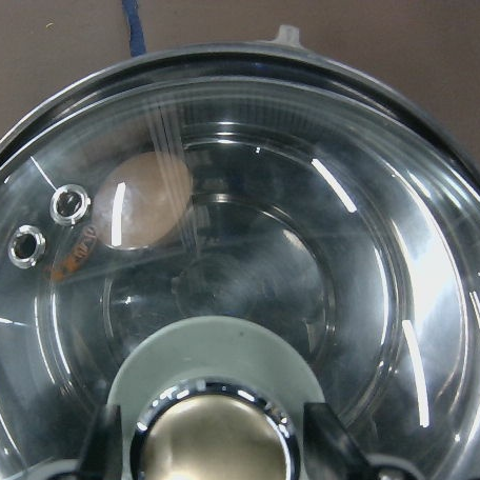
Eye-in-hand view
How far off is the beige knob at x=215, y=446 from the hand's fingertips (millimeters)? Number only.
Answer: 25
